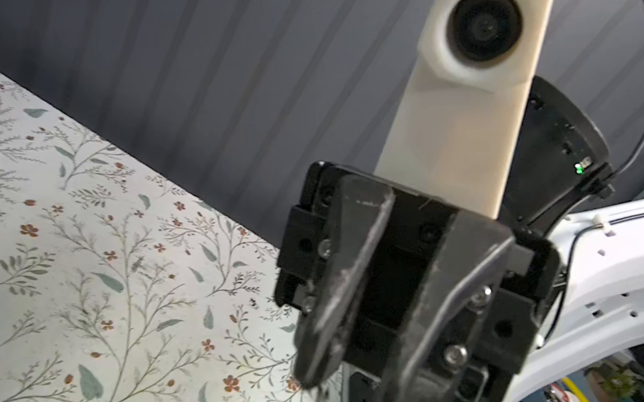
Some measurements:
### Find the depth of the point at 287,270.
192 mm from the camera.

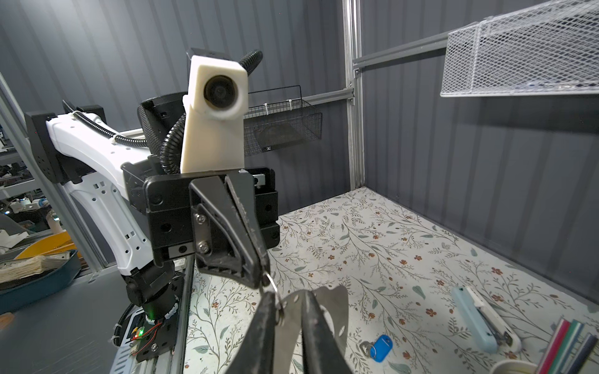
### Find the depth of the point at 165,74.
627 mm from the camera.

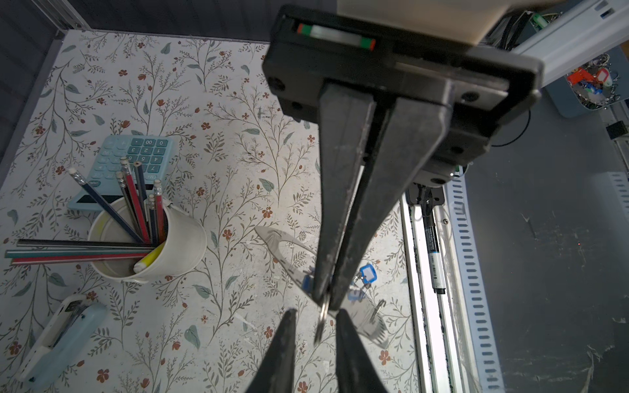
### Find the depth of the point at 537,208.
437 mm from the camera.

